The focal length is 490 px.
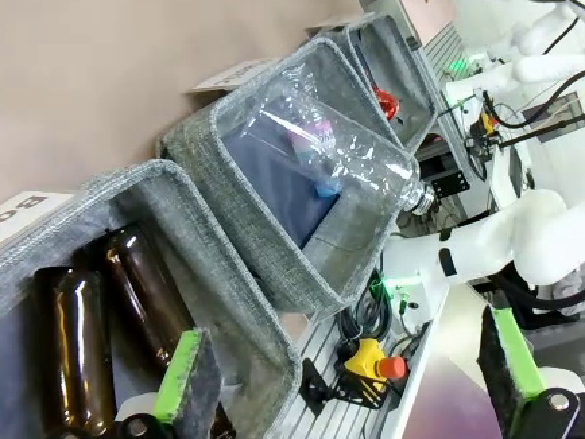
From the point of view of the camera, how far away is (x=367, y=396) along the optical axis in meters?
0.760

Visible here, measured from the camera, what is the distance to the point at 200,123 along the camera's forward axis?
1.346 feet

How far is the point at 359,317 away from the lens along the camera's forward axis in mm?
882

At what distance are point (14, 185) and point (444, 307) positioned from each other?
975mm

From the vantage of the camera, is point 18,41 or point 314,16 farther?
point 314,16

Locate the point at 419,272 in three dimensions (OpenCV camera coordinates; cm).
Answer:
(25.1, 10.7, 94.3)

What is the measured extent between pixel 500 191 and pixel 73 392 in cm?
207.1

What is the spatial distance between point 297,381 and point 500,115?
7.189ft

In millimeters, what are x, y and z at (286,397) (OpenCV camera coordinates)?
(-7, 149, 391)

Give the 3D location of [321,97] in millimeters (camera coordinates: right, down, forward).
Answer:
(38, -165, 647)

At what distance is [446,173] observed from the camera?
2.011m

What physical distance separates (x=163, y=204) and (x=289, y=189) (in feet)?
0.806

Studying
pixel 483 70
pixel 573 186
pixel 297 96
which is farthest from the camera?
pixel 573 186

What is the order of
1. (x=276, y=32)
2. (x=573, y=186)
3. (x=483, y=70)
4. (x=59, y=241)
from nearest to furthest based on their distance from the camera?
(x=59, y=241), (x=276, y=32), (x=483, y=70), (x=573, y=186)

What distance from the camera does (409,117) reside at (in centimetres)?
92.5

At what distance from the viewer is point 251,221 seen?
0.426m

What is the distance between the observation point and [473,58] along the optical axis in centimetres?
205.1

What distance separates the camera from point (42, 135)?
0.356m

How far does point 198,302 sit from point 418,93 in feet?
2.189

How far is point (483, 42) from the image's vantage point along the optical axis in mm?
2702

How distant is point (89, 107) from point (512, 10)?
2.819 m

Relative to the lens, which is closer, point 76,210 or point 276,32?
point 76,210

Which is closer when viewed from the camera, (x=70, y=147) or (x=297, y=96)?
(x=70, y=147)
